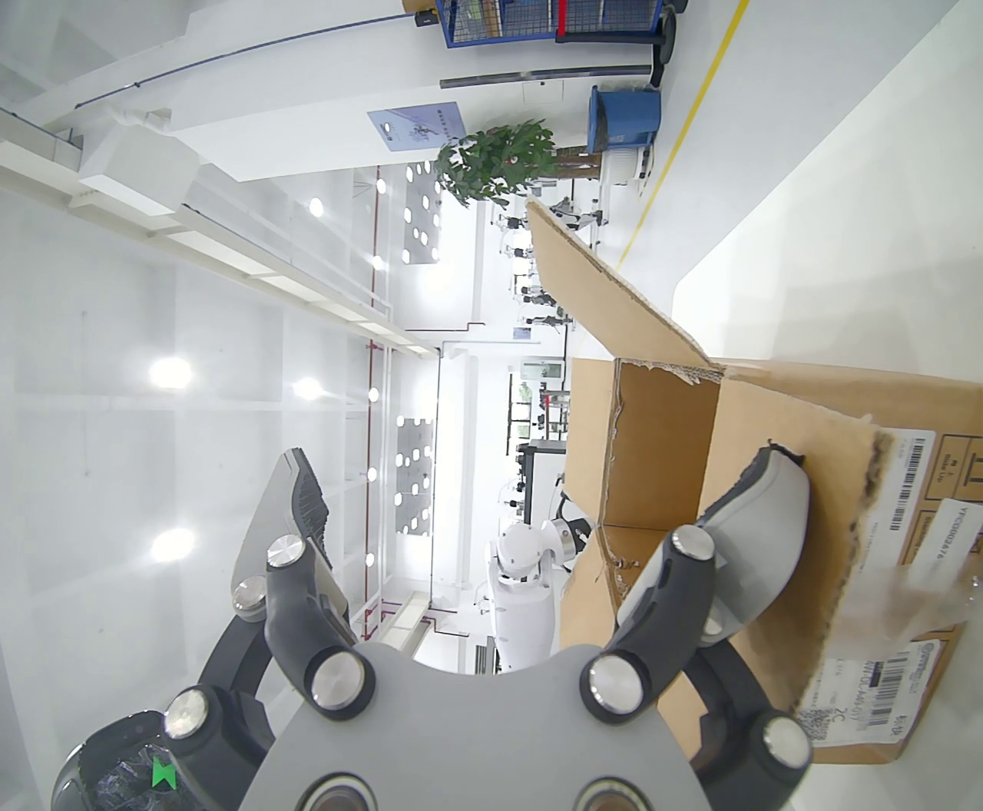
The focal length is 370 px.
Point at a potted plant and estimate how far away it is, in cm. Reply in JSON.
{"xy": [489, 164], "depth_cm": 237.6}
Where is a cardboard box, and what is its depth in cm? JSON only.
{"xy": [666, 426], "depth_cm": 45.5}
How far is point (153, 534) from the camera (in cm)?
325.6
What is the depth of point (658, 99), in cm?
210.1
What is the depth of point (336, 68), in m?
2.215
